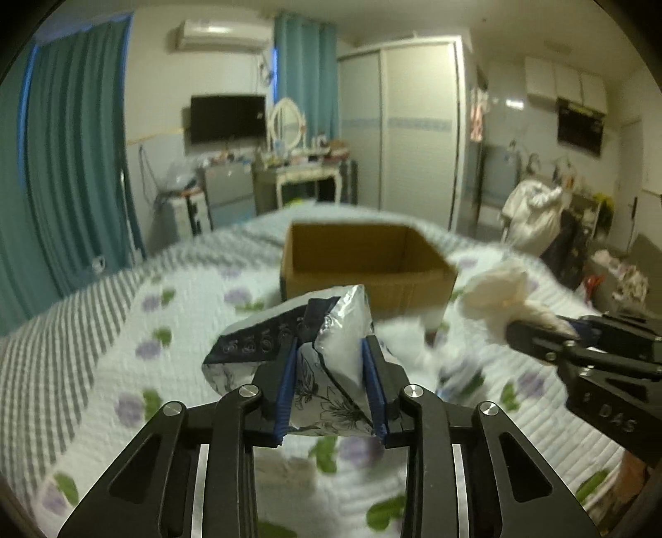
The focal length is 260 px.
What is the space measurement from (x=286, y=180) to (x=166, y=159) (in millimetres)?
1047

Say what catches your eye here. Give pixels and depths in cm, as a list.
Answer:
- crinkled tissue pack (327, 331): 10.8 cm

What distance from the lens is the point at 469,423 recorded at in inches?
2.44

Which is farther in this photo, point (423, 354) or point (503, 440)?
point (423, 354)

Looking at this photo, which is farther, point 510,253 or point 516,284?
point 510,253

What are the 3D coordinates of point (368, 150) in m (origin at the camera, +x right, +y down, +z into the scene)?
(0.434, -1.375, 2.492)

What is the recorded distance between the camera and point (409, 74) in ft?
5.791

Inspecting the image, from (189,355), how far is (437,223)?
7.957 feet

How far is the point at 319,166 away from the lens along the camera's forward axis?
2.194 meters

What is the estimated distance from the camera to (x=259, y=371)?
0.300 feet

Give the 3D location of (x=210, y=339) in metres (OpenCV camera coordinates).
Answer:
(-0.163, 0.085, 0.321)

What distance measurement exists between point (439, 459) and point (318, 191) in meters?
2.762

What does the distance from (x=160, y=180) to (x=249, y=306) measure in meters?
1.896

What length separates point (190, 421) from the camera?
2.48 inches

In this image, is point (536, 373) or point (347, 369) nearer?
point (347, 369)

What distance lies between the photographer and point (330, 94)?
233.7 cm

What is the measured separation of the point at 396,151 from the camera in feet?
7.423

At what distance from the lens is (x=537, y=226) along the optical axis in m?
1.085
